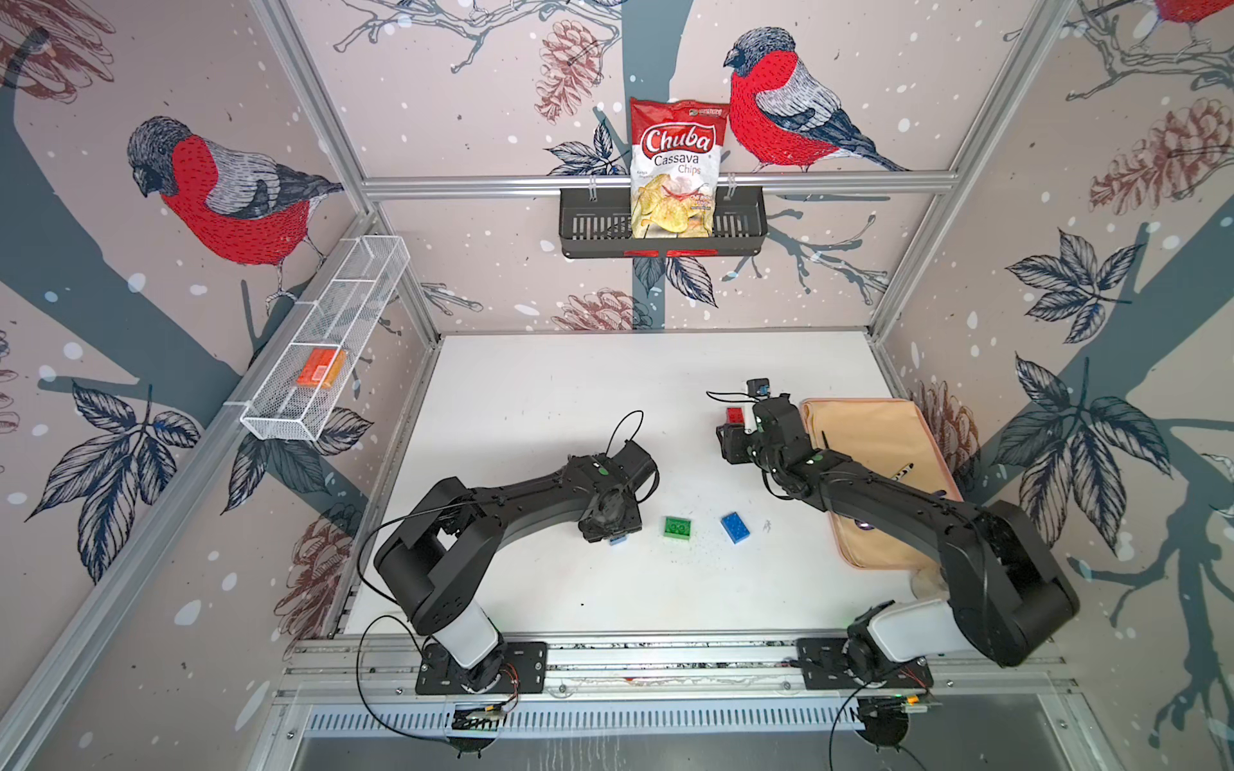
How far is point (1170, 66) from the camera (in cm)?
58.7
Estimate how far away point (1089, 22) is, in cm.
68.8
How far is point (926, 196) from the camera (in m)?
1.02
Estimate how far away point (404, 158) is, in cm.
91.4
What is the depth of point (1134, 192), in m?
0.63
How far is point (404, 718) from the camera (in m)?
0.71
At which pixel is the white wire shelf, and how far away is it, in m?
(292, 395), 0.716 m
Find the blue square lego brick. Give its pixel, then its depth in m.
(735, 528), 0.877 m
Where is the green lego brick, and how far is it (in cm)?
(677, 528), 89.4 cm
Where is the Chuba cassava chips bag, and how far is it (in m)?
(676, 146), 0.864 m
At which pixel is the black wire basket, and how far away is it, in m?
(594, 222), 0.963 m
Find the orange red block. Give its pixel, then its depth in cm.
(321, 368), 72.3 cm
